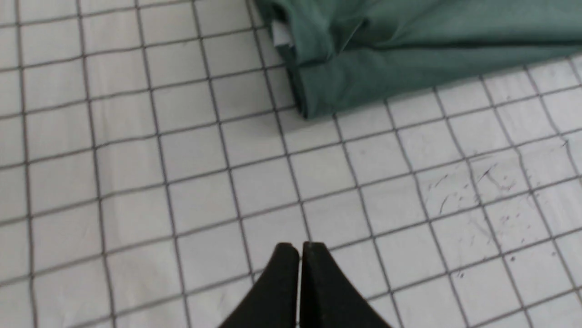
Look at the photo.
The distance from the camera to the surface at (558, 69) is thirty-nine centimetres.
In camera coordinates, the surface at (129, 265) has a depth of twenty-nine centimetres.
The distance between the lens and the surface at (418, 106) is thirty-six centimetres.
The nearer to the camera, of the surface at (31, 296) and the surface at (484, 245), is the surface at (31, 296).
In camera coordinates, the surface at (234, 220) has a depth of thirty-one centimetres.
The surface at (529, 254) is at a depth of thirty-three centimetres.
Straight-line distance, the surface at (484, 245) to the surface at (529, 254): four centimetres.
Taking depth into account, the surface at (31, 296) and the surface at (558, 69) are forty-eight centimetres apart.
